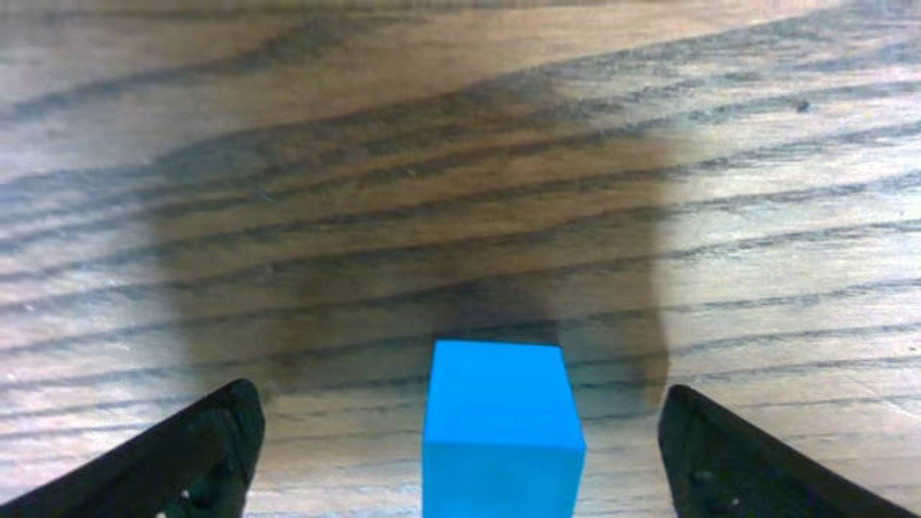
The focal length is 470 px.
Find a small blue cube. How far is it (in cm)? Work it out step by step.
Pixel: (504, 443)
Opposite edges: (425, 428), (580, 428)
Size in the image = 580 - 425 = 155 px
Real size ≈ 2.5 cm
Distance from the camera = focal length · real size / size in the image = 470 · 2.5 / 155 = 7.6 cm
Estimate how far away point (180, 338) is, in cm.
9.7
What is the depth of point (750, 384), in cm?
9.8
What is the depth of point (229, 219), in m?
0.09
